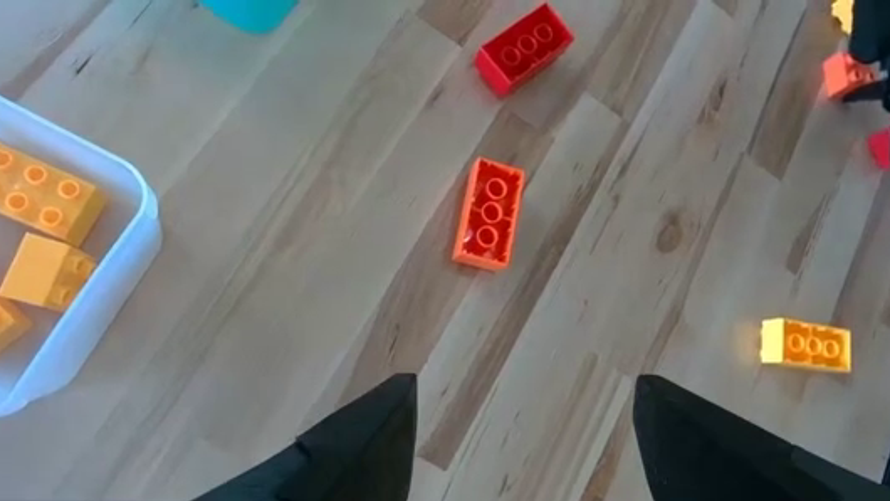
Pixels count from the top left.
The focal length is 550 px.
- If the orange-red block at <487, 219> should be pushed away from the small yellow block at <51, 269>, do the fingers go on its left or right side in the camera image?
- Left.
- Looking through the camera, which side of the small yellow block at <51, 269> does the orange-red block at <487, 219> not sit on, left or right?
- Left.
